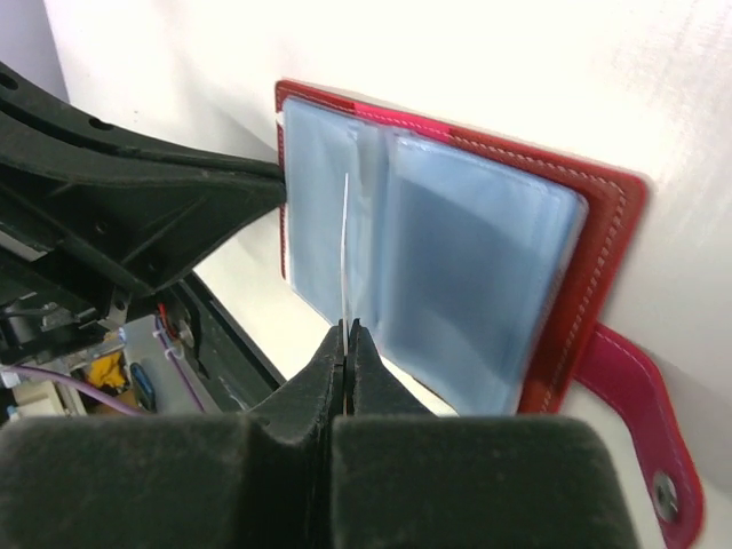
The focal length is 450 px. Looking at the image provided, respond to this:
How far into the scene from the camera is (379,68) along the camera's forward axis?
0.506ft

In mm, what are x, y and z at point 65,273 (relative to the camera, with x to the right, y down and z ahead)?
(-129, -1, 189)

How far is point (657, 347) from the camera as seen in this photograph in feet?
0.37

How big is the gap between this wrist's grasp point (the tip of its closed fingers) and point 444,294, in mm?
35

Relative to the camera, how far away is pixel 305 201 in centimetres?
20.0

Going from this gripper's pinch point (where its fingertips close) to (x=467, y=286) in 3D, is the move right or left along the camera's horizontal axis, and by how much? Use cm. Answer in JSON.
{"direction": "right", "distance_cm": 3.8}

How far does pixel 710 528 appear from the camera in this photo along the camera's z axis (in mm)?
119

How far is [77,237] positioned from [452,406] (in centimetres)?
16.2

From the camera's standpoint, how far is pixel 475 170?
0.13 m

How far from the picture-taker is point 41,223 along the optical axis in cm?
16.9

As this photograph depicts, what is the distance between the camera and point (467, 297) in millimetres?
147

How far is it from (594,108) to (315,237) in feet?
0.42

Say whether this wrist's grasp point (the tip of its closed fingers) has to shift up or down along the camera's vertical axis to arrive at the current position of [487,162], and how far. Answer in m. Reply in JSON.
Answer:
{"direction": "up", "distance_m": 0.052}

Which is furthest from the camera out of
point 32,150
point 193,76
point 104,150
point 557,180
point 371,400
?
point 193,76

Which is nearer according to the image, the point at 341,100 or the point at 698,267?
the point at 698,267

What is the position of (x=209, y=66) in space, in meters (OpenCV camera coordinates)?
(-0.088, -0.116, 0.246)

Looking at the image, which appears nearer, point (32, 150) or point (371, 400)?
point (371, 400)

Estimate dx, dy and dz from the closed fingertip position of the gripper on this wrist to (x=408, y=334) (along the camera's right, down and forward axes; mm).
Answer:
(22, 3, 27)

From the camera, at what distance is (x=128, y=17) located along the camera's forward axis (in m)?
0.31

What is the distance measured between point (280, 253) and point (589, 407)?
175 millimetres

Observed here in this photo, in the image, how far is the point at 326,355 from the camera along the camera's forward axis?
0.12 m

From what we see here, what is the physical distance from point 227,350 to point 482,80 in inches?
12.81

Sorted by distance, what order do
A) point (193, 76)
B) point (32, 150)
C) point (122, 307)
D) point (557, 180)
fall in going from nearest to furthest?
point (557, 180), point (32, 150), point (122, 307), point (193, 76)

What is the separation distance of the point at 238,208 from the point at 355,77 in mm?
82

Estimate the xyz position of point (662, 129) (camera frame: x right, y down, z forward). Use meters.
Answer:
(0.065, -0.033, 0.098)

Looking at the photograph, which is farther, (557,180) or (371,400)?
(557,180)

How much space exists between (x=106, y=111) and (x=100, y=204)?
1.012 feet
